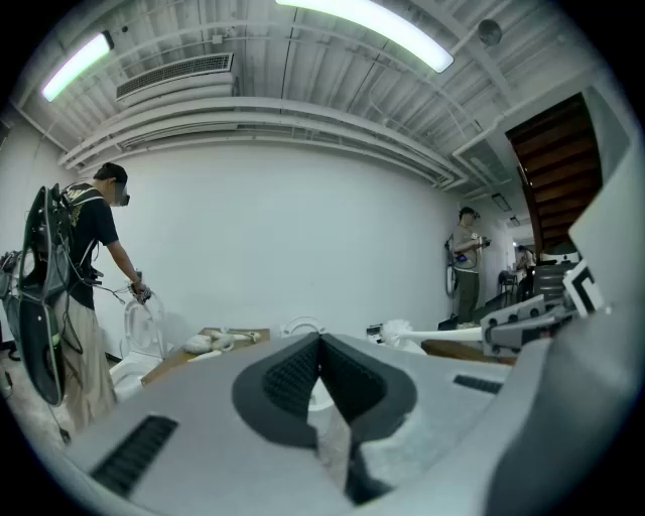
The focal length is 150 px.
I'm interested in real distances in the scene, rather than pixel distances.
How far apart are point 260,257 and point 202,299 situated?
2.074ft

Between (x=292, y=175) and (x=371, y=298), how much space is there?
149.1 cm

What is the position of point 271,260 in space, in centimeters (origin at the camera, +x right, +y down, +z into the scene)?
(-42.9, 2.0, 127.5)

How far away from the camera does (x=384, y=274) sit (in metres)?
1.584

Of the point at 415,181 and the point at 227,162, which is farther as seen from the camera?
the point at 415,181

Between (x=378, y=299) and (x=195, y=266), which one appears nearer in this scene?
(x=195, y=266)

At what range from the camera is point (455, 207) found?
7.336ft

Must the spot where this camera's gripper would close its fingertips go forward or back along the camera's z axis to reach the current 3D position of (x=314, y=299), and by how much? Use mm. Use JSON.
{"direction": "forward", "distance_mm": 1237}

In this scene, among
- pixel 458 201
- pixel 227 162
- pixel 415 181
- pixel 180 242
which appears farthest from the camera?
pixel 458 201

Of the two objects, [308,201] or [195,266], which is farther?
[308,201]

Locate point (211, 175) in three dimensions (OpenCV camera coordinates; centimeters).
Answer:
(-106.4, -79.7, 117.7)

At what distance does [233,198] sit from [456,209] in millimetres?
3498

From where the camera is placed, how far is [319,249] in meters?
1.405

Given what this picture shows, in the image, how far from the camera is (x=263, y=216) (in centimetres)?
129.0

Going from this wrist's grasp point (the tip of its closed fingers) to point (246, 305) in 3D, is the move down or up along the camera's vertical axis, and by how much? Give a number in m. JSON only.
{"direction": "down", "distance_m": 0.350}

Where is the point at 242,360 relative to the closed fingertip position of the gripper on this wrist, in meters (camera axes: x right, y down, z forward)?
(-0.048, -0.002, -0.047)

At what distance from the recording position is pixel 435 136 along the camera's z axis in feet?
4.440

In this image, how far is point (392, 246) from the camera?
1.655 metres

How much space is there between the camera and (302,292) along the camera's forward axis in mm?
1323

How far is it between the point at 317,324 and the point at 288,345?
1114mm

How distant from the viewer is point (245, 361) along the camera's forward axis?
6.3cm

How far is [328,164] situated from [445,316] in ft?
8.867

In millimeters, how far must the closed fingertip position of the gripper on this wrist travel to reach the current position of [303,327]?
1085

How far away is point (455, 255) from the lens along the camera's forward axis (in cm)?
176.6

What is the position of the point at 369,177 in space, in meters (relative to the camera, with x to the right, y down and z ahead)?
(0.577, -0.971, 1.669)

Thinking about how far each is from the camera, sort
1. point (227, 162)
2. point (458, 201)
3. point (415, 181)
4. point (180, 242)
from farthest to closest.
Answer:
point (458, 201) > point (415, 181) > point (227, 162) > point (180, 242)

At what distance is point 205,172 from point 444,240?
3238mm
